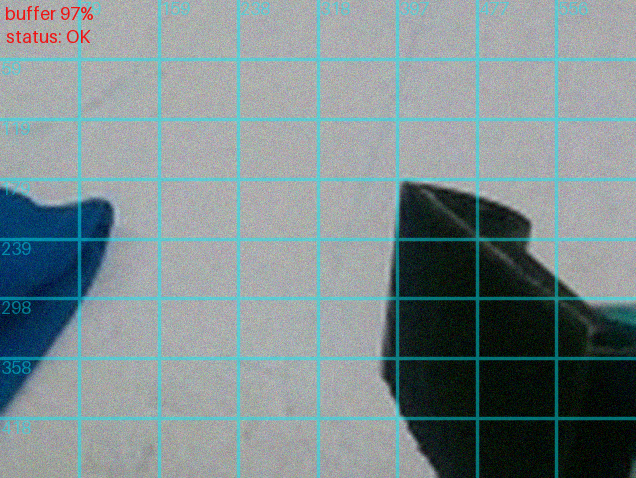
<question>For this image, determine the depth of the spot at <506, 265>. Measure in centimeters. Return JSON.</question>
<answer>{"answer_cm": 9.5}</answer>
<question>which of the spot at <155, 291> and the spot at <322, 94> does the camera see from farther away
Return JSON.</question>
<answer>{"answer": "spot at <322, 94>"}</answer>
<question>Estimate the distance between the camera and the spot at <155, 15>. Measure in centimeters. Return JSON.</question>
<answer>{"answer_cm": 28.9}</answer>
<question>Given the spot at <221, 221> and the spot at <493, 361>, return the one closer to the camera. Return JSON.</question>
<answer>{"answer": "spot at <493, 361>"}</answer>
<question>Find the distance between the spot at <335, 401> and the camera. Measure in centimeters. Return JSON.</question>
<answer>{"answer_cm": 19.9}</answer>
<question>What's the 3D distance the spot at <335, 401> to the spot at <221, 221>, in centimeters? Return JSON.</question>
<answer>{"answer_cm": 5.6}</answer>
